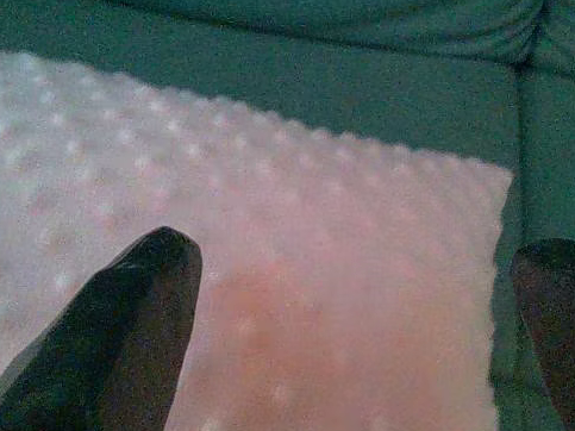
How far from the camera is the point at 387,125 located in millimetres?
344

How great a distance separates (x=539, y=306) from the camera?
3.44 inches

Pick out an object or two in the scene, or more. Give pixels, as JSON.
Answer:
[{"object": "pink fabric", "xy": [335, 343]}]

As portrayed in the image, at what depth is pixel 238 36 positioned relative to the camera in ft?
1.31

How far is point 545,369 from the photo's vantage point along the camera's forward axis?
0.280ft

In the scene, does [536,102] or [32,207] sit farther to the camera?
[536,102]

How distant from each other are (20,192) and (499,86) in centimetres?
37.1

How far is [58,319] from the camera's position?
7.5 centimetres

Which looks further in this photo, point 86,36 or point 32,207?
point 86,36

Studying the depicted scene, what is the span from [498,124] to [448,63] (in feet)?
0.25

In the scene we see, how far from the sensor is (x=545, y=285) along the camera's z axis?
84 millimetres

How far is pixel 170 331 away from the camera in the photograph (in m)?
0.08

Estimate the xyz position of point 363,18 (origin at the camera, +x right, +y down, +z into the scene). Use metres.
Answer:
(0.062, -0.160, 0.387)

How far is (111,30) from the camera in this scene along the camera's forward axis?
1.304 feet

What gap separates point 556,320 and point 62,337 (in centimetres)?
8.0

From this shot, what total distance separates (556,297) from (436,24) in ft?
1.19

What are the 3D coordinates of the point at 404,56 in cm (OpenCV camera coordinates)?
(9.9, -13.4, 39.8)

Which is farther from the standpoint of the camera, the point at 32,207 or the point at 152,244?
the point at 32,207
